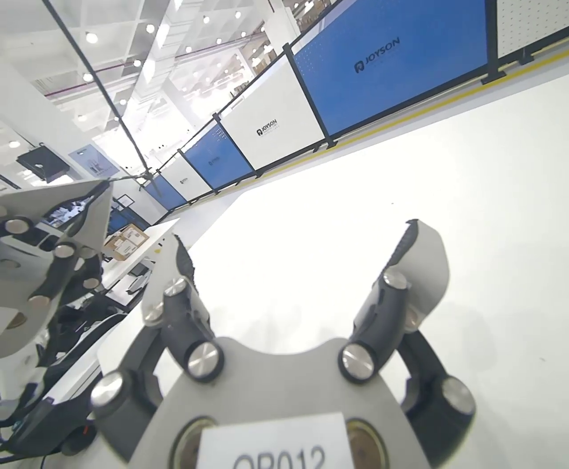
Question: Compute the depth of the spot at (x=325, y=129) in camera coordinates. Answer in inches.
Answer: 92 inches

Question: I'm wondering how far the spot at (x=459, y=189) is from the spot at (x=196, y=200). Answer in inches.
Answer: 185 inches

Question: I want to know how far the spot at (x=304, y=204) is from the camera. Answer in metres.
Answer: 0.41 metres

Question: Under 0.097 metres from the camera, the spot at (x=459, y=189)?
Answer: no

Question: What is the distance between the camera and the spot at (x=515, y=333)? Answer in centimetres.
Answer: 13 centimetres

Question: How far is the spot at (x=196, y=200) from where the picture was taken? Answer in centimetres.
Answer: 438 centimetres

